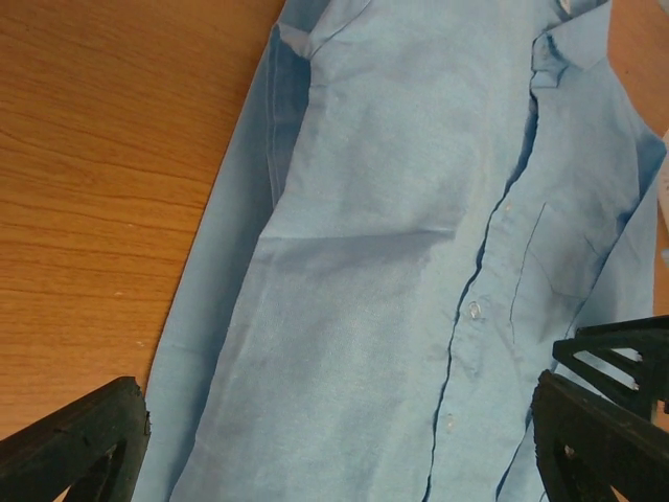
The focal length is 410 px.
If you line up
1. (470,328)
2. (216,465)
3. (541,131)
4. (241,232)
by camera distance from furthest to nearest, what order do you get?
(541,131)
(470,328)
(241,232)
(216,465)

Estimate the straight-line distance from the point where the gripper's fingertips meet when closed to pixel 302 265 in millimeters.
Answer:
101

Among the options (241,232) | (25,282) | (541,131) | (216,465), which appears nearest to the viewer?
(25,282)

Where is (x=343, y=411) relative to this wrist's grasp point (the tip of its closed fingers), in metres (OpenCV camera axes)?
(0.004, 0.038, 0.092)

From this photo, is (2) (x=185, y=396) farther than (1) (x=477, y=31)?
No

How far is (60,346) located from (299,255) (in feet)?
0.356

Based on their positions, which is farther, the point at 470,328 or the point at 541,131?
the point at 541,131

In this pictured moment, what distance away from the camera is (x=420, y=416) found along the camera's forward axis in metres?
0.275

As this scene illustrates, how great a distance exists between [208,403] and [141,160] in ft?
0.376

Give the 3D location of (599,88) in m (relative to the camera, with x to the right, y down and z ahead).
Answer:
(0.265, -0.162, 0.399)

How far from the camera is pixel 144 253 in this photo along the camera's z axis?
188mm

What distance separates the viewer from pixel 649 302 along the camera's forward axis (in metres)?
0.484

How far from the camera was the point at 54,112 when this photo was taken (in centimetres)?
16.8

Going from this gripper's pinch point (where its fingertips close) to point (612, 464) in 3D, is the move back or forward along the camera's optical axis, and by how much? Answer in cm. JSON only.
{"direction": "back", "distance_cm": 2.8}

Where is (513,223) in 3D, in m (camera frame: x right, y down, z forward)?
(0.147, -0.023, 0.327)

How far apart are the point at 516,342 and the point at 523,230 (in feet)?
0.301

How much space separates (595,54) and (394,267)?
13.84 inches

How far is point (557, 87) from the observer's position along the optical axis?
0.359 m

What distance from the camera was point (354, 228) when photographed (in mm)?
201

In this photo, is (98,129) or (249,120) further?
(249,120)

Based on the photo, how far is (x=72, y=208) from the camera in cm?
17.2

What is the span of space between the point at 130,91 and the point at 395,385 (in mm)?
182

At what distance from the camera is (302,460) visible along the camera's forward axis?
18.4cm

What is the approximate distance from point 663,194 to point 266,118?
50.4 centimetres

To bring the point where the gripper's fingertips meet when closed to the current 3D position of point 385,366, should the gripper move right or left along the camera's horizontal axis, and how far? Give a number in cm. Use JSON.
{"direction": "right", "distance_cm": 2.4}

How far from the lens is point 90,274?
176 millimetres

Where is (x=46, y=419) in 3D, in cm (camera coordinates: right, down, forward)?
(-4.9, 2.9, 7.0)
